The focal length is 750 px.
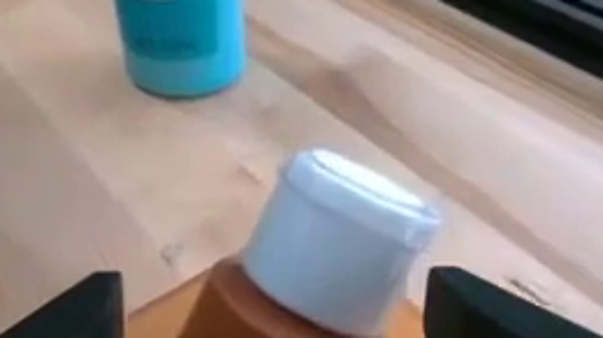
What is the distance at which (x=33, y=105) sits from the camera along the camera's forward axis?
0.29 meters

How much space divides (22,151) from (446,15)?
19.2 cm

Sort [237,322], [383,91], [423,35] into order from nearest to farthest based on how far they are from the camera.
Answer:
[237,322], [383,91], [423,35]

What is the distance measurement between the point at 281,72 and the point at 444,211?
98 millimetres

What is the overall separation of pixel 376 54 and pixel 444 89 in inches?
1.39

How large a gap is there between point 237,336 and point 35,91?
0.22m

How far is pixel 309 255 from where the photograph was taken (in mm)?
113

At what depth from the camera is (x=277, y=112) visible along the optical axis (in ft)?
0.95

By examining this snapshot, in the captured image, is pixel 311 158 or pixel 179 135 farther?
pixel 179 135

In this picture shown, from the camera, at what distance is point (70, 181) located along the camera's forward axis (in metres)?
0.26

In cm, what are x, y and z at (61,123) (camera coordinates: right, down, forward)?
(-9.3, -1.8, 28.5)

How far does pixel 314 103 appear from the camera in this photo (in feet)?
0.97

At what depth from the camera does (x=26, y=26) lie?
0.34 meters

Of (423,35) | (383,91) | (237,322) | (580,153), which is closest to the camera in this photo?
(237,322)

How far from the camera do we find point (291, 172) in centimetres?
11.7

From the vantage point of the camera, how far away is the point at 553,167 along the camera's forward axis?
26.6 cm

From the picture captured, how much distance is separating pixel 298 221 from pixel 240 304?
0.01 meters

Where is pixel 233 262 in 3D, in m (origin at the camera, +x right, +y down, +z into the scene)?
(-0.011, 0.015, 0.122)

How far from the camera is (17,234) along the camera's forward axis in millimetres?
239

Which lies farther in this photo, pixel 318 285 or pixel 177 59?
pixel 177 59

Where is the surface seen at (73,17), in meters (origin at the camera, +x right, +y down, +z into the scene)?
(-0.109, -0.072, 0.350)

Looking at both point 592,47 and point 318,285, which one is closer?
point 318,285
